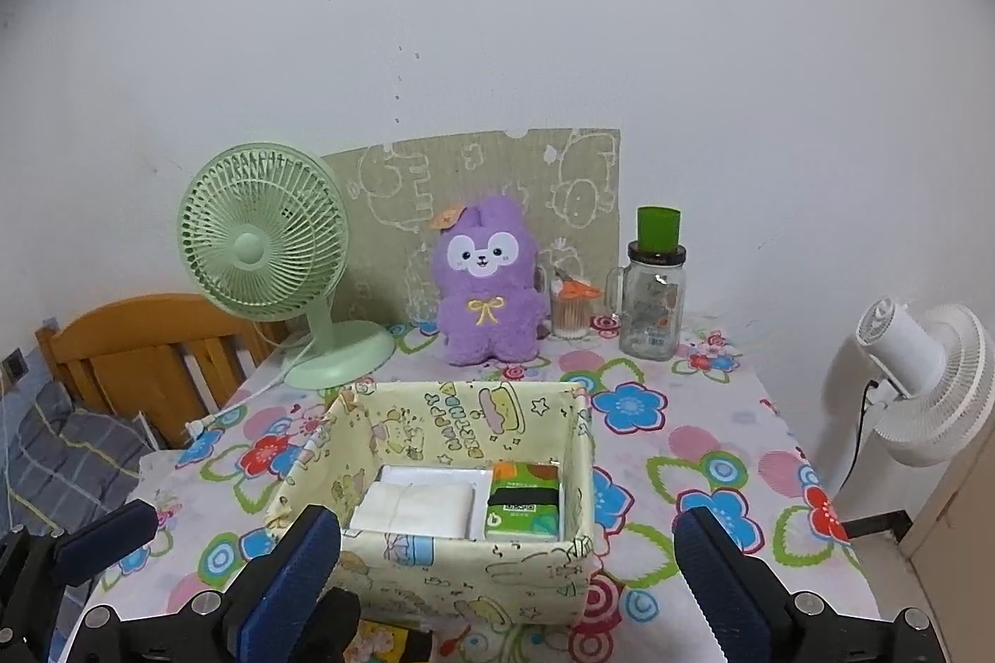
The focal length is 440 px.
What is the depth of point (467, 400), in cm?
34.5
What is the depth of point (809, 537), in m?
0.288
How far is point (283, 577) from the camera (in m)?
0.078
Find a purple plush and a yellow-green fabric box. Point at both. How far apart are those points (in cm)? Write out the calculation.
Purple plush: pixel (492, 309), depth: about 52.5 cm
Yellow-green fabric box: pixel (452, 424), depth: about 35.6 cm
Gap in the image plane: about 12.9 cm
Depth gap = 52.5 - 35.6 = 16.9 cm
Distance = sqrt(gap in the image plane^2 + depth gap^2) = sqrt(12.9^2 + 16.9^2) = 21.3 cm
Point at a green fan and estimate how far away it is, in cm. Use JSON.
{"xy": [263, 219], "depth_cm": 37.8}
